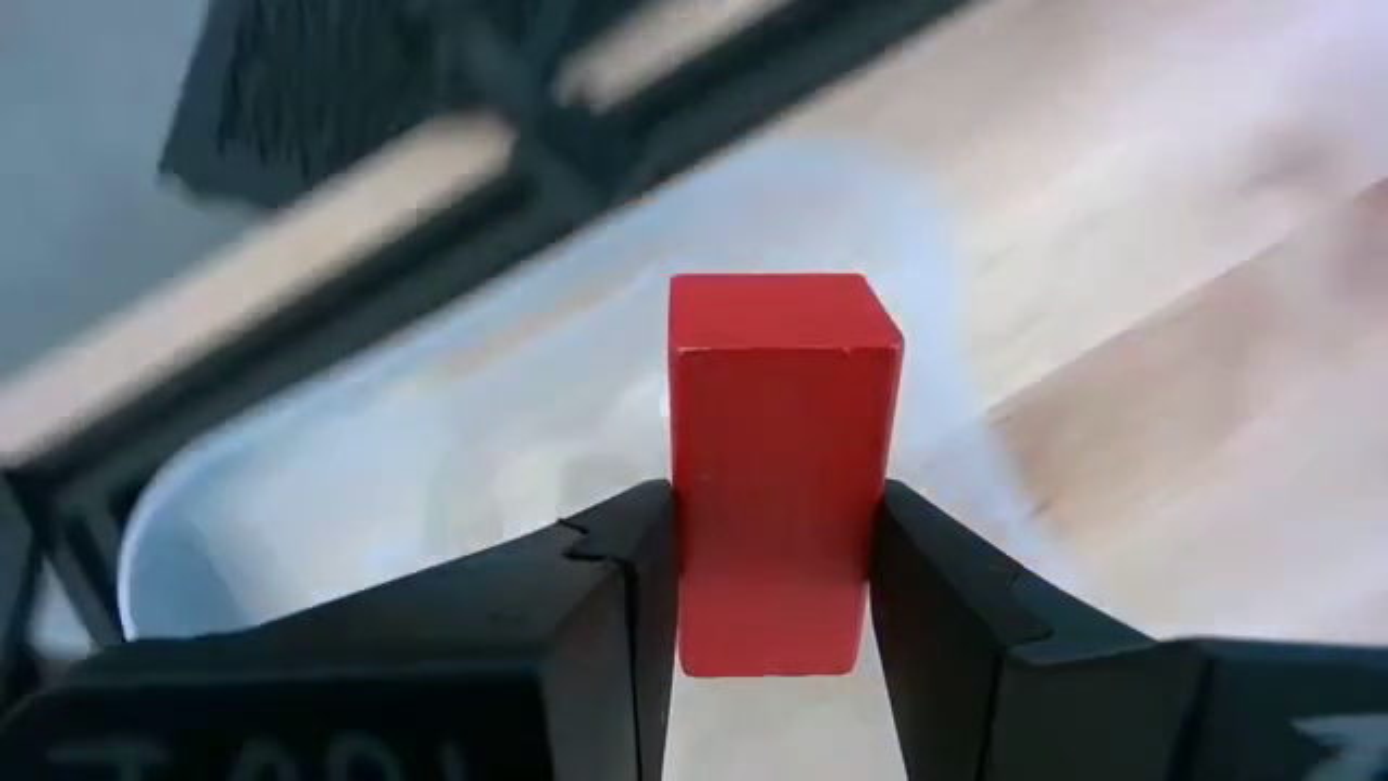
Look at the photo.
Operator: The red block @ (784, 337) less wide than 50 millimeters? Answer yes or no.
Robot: yes
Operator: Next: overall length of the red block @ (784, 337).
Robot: ~60 millimeters
